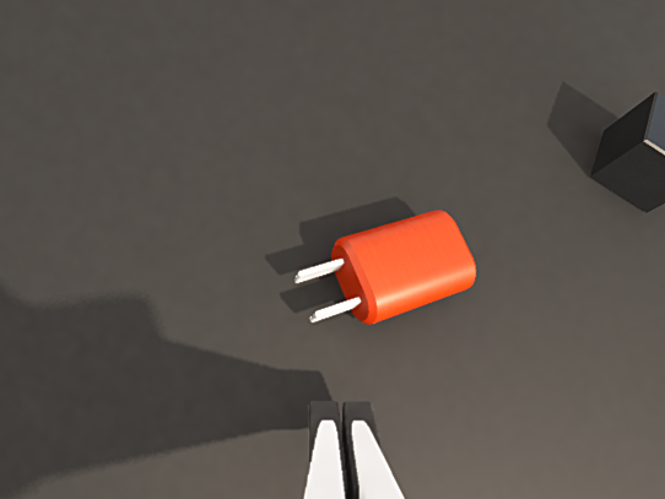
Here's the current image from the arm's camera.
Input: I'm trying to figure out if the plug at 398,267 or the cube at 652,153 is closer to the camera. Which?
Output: plug
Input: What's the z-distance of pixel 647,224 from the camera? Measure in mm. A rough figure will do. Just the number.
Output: 227
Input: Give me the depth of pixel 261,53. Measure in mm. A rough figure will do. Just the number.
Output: 199
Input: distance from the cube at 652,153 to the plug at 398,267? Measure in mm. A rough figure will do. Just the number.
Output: 114
